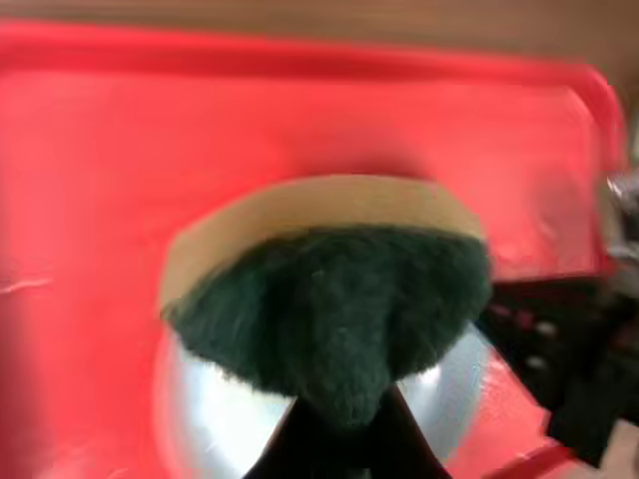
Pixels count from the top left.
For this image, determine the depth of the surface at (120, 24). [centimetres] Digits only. 18.8
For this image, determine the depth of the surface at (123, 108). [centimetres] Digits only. 19.1
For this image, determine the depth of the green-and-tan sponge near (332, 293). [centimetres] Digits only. 6.8
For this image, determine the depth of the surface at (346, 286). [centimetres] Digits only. 6.8
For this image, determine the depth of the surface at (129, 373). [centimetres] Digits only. 20.2
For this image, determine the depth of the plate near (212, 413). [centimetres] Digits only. 21.5
